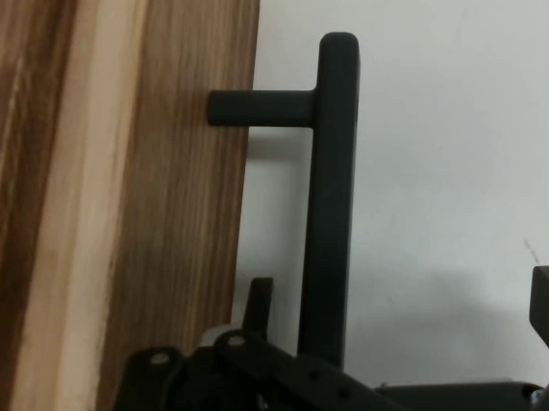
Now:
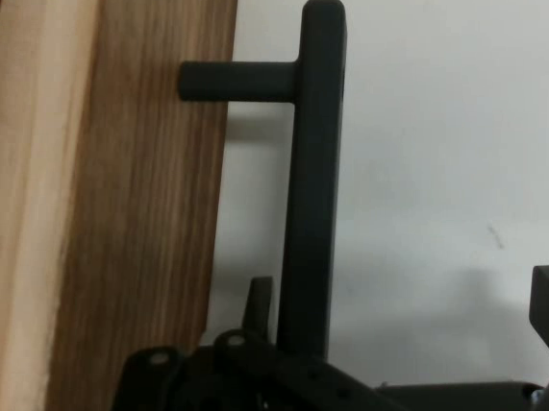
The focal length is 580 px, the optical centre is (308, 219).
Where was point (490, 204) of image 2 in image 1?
[529, 225]
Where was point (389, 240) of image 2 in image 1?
[433, 259]
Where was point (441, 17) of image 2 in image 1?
[480, 48]
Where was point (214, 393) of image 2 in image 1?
moved
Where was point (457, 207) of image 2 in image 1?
[497, 228]
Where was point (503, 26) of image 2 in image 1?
[539, 57]
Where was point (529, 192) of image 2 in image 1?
out of view
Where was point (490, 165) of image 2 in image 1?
[529, 188]
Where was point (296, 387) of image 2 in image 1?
on the gripper
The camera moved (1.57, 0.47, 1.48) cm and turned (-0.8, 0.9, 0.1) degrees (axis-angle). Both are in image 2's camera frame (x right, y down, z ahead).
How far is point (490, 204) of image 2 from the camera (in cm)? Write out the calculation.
Same point in image 1: (529, 225)
Lens distortion: small
Corrected for the turn = (529, 225) rotated by (0.8, -0.9, -0.1) degrees = (519, 217)
Disparity in x = 519 - 490 = 29 px
Pixels from centre = 519 - 308 = 211 px
Depth = (focal length × move right - pixels from centre × move ahead) / disparity = (580 × 1.57 - 211 × 1.48) / 29 = (910.6 - 312.28) / 29 = 598.32 / 29 = 20.6 cm
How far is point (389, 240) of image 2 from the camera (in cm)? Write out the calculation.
Same point in image 1: (433, 259)
Lens distortion: small
Corrected for the turn = (433, 259) rotated by (0.8, -0.9, -0.1) degrees = (423, 251)
Disparity in x = 423 - 389 = 34 px
Pixels from centre = 423 - 308 = 115 px
Depth = (focal length × move right - pixels from centre × move ahead) / disparity = (580 × 1.57 - 115 × 1.48) / 34 = (910.6 - 170.2) / 34 = 740.4 / 34 = 21.8 cm
